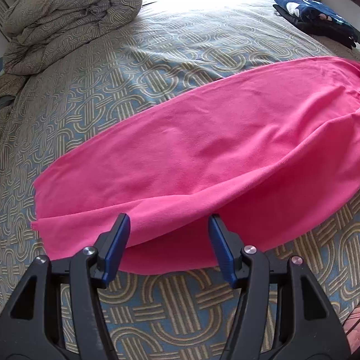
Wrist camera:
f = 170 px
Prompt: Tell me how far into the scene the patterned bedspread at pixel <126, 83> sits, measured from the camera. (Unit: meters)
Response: 0.251 meters

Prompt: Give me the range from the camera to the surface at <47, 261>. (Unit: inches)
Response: 2.3 inches

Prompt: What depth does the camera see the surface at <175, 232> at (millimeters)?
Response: 140 millimeters

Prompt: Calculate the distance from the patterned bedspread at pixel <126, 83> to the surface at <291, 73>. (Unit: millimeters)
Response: 281 millimeters

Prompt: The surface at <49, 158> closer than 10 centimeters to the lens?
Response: No

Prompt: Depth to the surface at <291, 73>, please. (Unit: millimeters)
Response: 189 millimeters

